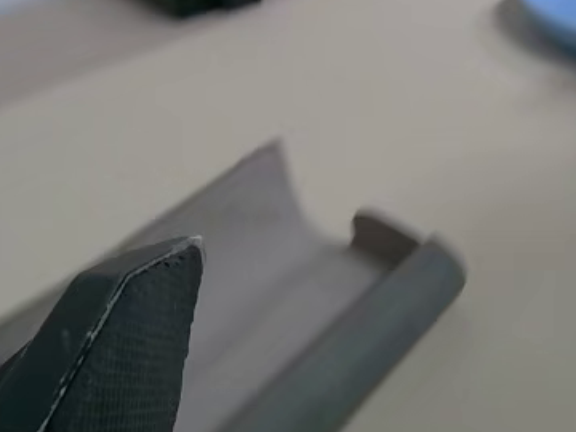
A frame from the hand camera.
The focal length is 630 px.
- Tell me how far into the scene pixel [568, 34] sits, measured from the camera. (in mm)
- 417 millimetres
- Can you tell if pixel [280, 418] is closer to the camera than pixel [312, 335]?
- yes
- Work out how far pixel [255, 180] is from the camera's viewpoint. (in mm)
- 292 millimetres
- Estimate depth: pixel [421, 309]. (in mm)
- 236 millimetres
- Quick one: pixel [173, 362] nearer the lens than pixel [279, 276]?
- yes
